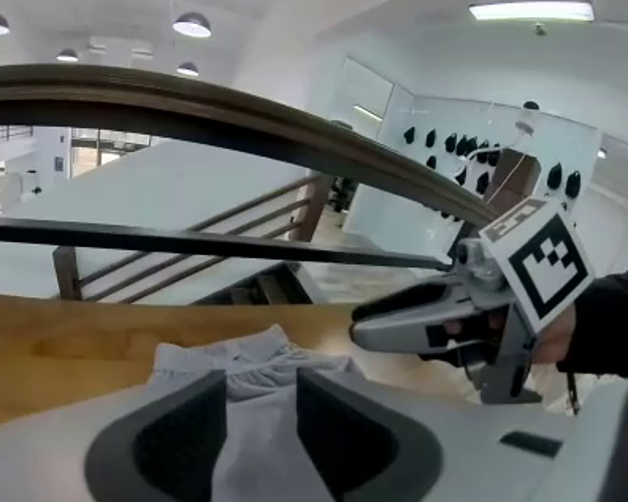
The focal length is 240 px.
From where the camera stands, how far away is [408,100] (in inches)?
129.09

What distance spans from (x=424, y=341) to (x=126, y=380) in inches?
10.96

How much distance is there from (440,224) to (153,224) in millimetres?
3202

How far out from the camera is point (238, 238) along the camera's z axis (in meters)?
0.406

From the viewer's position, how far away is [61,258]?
1238mm

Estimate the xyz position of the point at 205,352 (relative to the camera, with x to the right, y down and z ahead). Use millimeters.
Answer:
(-116, 114, 231)

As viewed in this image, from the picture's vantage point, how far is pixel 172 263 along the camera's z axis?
1.777m

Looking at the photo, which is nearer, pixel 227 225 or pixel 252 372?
pixel 252 372

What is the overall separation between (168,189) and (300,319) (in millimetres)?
1666

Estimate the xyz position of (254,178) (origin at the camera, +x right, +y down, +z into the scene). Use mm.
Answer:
(-464, -593, 1831)

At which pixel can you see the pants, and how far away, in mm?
(259, 357), 255 mm

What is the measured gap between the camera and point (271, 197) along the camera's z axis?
6.388ft

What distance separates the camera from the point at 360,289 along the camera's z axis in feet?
7.516

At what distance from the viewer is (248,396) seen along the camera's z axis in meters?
0.205

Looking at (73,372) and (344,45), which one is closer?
(73,372)

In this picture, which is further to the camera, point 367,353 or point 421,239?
point 421,239

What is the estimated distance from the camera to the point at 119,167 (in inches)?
50.93

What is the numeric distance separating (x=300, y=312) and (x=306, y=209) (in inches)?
69.89
